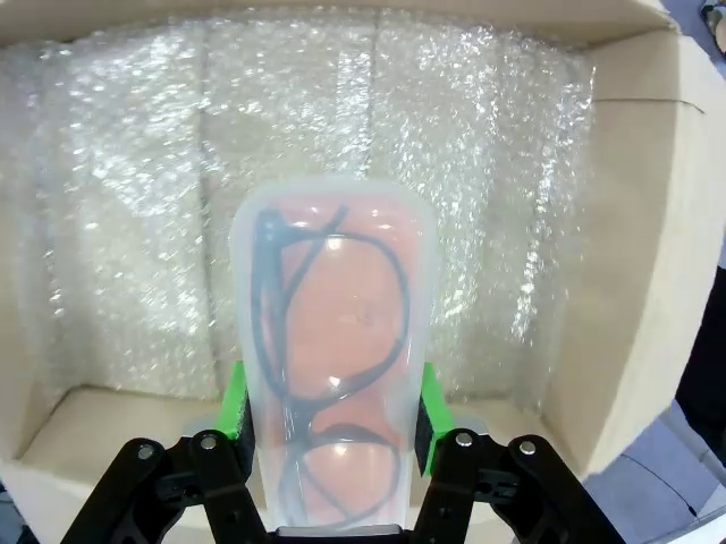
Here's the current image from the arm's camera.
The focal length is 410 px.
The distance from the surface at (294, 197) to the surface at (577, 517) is 10.7 centimeters.
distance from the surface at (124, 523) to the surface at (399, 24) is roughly 23.6 centimeters
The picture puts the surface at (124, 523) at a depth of 6.8 centimeters.
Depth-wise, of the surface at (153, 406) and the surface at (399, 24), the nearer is the surface at (399, 24).
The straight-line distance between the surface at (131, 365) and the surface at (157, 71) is 19.3 centimeters.
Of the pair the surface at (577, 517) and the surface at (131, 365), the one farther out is the surface at (131, 365).
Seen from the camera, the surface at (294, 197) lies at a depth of 11.2 centimeters.
